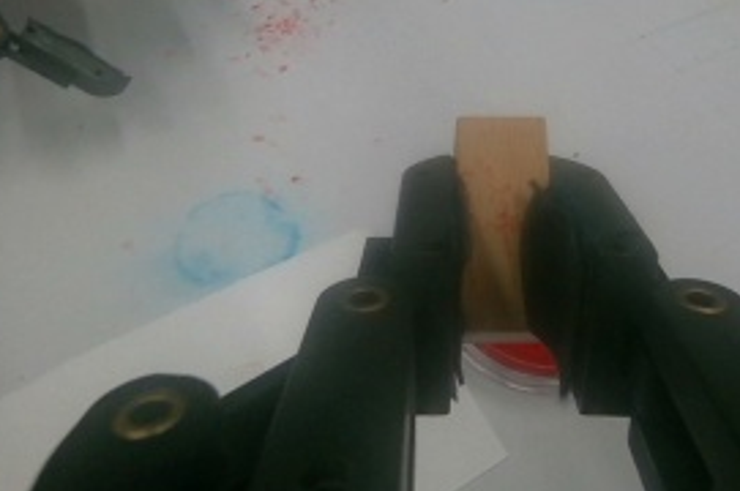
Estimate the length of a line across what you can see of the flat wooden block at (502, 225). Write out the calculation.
Actual size ≈ 3.8 cm
Opposite edges: (502, 118), (502, 334)
Apparent size = 334 - 118 = 216 px
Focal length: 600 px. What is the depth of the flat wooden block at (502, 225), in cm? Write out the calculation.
Distance from the camera = focal length × actual size / apparent size = 600 × 3.8 / 216 = 10.6 cm
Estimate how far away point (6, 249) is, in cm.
22.9
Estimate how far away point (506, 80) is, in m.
0.30
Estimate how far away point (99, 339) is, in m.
0.21
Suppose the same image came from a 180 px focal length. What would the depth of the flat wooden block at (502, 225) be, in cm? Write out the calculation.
Distance from the camera = focal length × actual size / apparent size = 180 × 3.8 / 216 = 3.2 cm
